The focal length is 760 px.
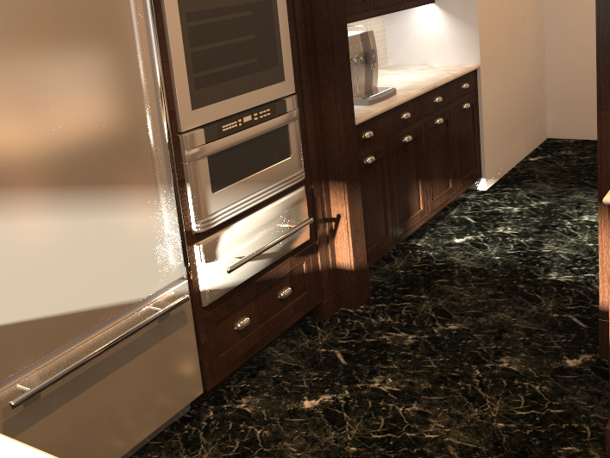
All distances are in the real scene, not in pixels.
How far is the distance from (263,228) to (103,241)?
86 cm

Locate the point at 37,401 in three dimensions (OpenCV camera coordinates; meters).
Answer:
(-0.81, 0.52, 2.40)

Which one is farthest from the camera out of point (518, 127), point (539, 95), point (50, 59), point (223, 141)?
point (539, 95)

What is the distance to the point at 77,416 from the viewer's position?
2.54m

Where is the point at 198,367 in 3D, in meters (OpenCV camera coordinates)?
(-0.41, 0.53, 3.03)

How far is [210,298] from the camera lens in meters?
3.01

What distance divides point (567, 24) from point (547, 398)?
4.14 meters

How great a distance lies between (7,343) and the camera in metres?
2.28

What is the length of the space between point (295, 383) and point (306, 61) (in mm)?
1403

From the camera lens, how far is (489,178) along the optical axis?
546 centimetres

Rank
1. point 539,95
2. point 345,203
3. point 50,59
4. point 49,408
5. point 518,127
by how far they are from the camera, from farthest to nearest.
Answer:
point 539,95 > point 518,127 > point 345,203 > point 49,408 > point 50,59

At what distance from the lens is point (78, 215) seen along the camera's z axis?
7.98ft

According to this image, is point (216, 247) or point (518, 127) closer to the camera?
point (216, 247)

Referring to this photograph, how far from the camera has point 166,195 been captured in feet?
9.05

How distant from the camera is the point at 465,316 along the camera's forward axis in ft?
12.1

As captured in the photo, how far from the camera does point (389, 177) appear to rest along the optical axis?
419 cm

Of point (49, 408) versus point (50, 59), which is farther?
point (49, 408)

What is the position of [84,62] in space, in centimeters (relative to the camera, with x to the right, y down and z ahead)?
(-70, -53, 237)

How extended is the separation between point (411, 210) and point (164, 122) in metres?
2.18

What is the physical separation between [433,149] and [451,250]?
65 cm

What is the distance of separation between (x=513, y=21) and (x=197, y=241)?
3.71 metres

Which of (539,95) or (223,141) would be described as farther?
(539,95)

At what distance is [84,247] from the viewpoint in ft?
8.11
